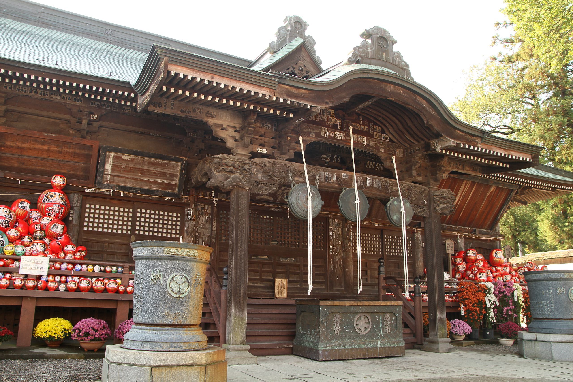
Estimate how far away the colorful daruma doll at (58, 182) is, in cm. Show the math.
Edges: (50, 182), (66, 182)
Real size: about 31.4 cm
Size in pixels = 66 - 50 = 16 px
Focal length: about 440 px
Distance = focal length * real size / size in pixels = 440 * 31.4 / 16 = 863.5 cm
